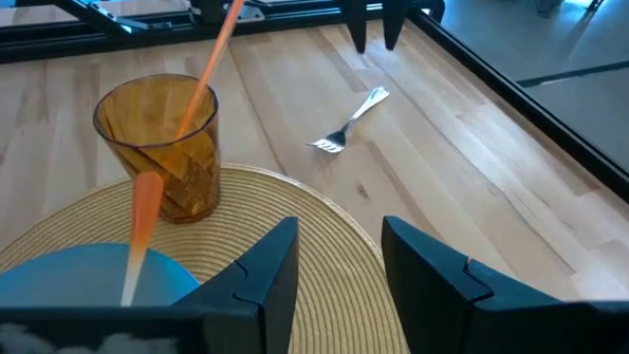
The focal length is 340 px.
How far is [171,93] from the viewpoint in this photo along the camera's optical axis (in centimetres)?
29.0

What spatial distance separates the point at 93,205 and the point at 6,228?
0.072 m

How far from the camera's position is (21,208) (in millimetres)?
325

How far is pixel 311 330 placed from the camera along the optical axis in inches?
10.52

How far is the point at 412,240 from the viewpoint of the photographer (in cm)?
8.8

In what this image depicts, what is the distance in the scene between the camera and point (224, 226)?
32.5cm

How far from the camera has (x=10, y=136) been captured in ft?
1.266

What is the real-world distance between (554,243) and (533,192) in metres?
0.064

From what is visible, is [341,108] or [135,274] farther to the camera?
[341,108]

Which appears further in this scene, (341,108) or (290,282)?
(341,108)

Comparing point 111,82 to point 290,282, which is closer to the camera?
point 290,282

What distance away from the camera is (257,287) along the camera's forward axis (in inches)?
2.51

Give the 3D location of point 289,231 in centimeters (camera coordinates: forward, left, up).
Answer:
(9.3, 0.7, -1.5)

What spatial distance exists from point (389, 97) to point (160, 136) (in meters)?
0.310

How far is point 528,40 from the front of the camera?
2.412 m

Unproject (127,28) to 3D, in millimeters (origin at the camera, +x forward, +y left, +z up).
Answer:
(506, 276, 220)

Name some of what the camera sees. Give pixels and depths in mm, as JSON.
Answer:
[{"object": "amber cup", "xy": [165, 147], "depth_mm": 238}, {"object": "orange straw", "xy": [219, 43], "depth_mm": 266}]

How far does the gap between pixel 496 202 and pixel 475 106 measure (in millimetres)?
172
